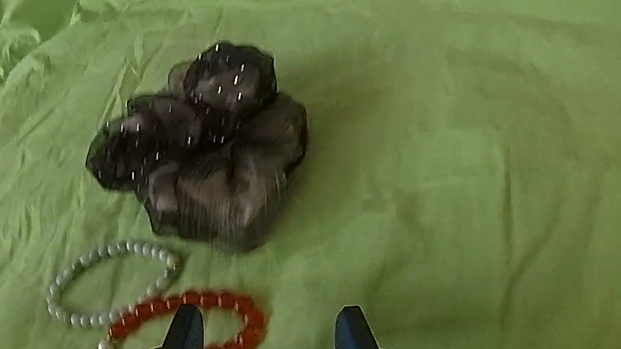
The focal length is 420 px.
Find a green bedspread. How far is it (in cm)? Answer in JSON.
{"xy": [515, 75], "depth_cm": 16.7}
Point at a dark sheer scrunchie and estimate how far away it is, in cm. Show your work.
Position in the image: (205, 159)
Endpoints: (148, 221), (277, 77)
Apparent size = √((277 - 148)² + (221 - 77)²) = 193 px
True size ≈ 7.9 cm
Distance = focal length × true size / apparent size = 420 × 7.9 / 193 = 17.2 cm
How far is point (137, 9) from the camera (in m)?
0.336
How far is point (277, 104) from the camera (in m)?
0.175
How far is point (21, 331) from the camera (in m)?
0.186
